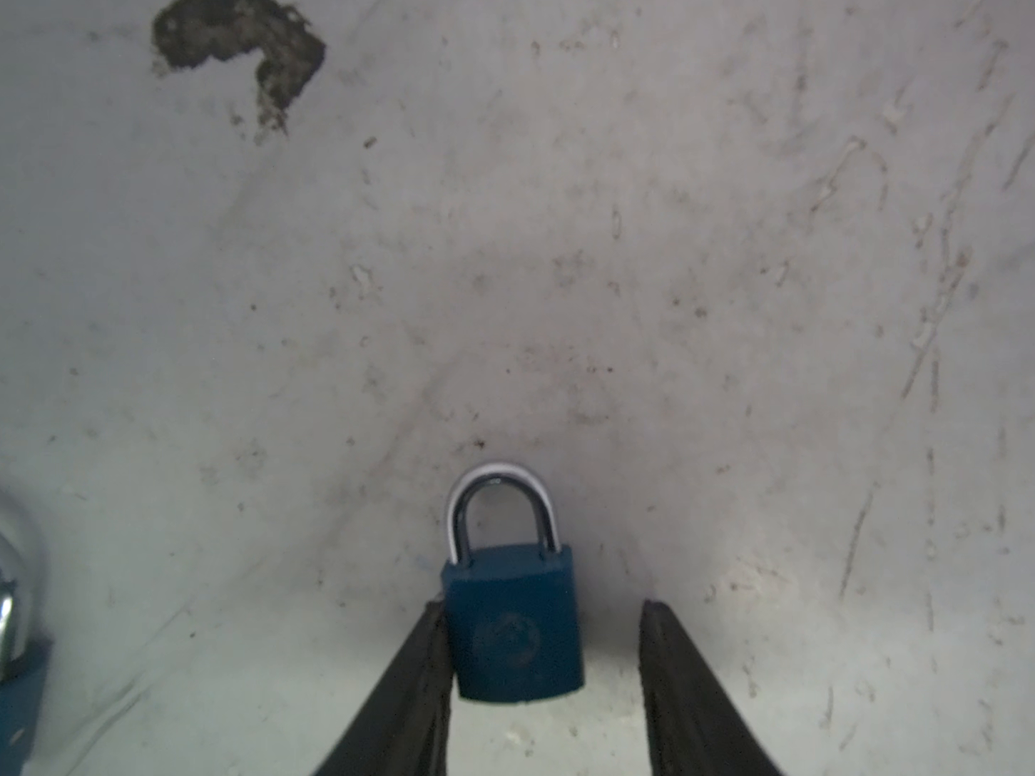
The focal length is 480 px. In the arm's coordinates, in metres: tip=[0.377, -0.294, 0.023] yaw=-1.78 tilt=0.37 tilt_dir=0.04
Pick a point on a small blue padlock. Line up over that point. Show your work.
Small blue padlock: pixel (509, 587)
Spot straight below the gripper: (548, 637)
Error right in the image ≈ -0.007 m
Error up in the image ≈ 0.013 m
Image right, in the arm's axes = (cos(yaw), sin(yaw)) = (cos(-1.78), sin(-1.78)) = (-0.208, -0.978)
Image up, in the arm's axes = (-sin(yaw), cos(yaw)) = (0.978, -0.208)
Move = error right × image right + error up × image up = -0.007 × (-0.208, -0.978) + 0.013 × (0.978, -0.208) = (0.014, 0.004) m
Goal = tip + move = (0.377, -0.294) + (0.014, 0.004) = (0.391, -0.290) m
Length of the move = √(0.014² + 0.004²) = 0.015 m
Lined up before the move (within 0.02 m)? 0.015 < 0.02, so yes
